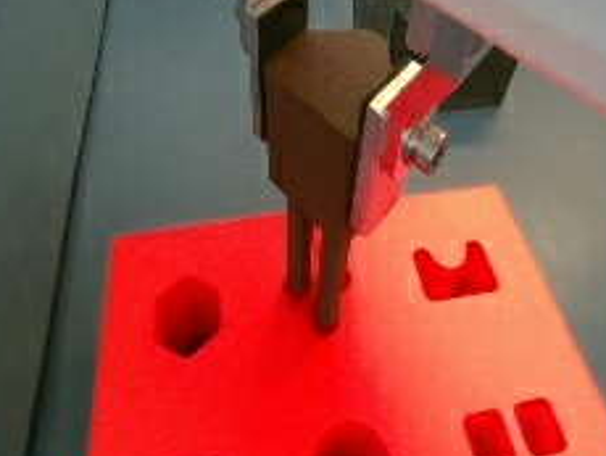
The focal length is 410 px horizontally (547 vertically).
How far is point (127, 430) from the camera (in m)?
0.177
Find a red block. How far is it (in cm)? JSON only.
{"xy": [470, 423], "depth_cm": 19.0}
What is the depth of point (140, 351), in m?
0.194
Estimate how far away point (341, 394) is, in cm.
18.8
